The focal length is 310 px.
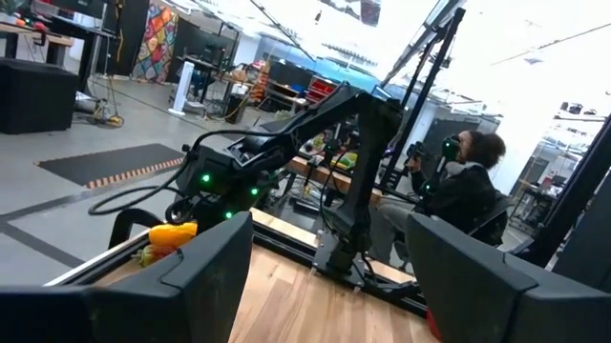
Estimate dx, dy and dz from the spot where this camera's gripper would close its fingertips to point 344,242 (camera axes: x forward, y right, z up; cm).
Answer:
(60.6, 7.5, -14.0)

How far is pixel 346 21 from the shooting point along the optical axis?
202.05 inches

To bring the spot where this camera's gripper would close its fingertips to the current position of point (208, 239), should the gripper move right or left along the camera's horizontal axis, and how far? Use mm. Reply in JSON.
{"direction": "left", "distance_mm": 36}

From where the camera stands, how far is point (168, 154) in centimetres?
352.5

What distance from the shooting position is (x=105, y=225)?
1.979m

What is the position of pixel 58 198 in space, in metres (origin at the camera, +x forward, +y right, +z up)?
(2.058, -1.675, -0.166)

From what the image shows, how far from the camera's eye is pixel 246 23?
17.962 feet

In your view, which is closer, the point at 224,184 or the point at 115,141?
the point at 224,184

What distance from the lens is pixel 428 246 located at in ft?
0.295

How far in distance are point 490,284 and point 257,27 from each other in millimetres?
6071

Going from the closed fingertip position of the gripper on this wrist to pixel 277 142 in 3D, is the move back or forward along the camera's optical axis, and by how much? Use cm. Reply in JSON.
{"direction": "forward", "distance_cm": 40.4}

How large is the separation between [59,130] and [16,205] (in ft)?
5.017

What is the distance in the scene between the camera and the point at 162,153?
349.7 cm

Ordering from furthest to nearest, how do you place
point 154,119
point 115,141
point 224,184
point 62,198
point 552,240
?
point 154,119, point 115,141, point 62,198, point 552,240, point 224,184

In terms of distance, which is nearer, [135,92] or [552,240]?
[552,240]

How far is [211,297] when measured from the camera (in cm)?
7.1

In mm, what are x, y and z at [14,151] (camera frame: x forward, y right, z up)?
(2413, -2309, 182)

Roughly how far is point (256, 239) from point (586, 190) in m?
0.692

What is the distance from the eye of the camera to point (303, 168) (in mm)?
1720

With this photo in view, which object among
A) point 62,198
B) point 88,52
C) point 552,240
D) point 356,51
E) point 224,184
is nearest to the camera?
point 224,184

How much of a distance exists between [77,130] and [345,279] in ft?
12.003

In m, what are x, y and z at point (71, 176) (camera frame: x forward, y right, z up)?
(2.366, -1.828, -0.021)

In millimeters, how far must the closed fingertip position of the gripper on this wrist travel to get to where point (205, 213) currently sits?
447

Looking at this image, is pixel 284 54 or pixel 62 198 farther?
pixel 284 54

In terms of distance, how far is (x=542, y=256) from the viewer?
2.049ft

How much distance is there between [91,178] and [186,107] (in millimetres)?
3367

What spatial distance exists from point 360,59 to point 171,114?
3.307 m
